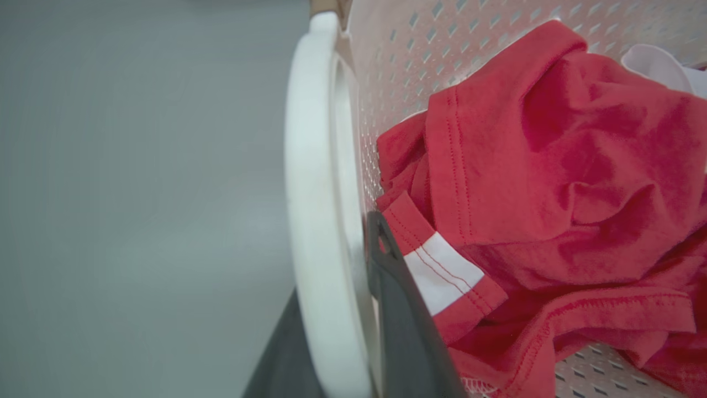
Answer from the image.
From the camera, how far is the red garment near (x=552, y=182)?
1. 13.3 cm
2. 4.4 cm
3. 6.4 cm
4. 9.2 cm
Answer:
1
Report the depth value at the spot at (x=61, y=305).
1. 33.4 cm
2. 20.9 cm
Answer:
1
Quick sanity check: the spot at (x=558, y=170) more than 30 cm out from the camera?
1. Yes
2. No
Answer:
2
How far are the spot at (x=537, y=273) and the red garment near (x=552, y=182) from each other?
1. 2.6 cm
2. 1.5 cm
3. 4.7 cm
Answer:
3
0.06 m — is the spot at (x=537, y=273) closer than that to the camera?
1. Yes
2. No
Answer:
2
